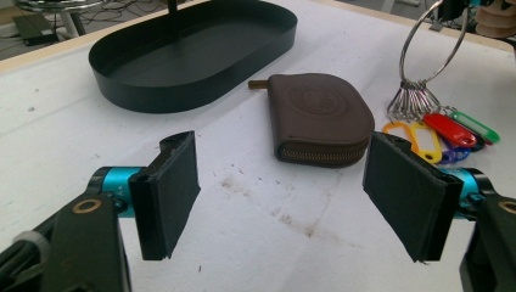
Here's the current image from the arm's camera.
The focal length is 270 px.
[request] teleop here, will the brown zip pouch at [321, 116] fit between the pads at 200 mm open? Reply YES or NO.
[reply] YES.
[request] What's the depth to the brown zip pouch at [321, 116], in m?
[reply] Depth: 0.222 m.
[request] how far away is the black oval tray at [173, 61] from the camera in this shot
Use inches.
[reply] Depth: 12.8 in.
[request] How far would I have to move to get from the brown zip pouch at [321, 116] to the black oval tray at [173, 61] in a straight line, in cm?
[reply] approx 20.5 cm
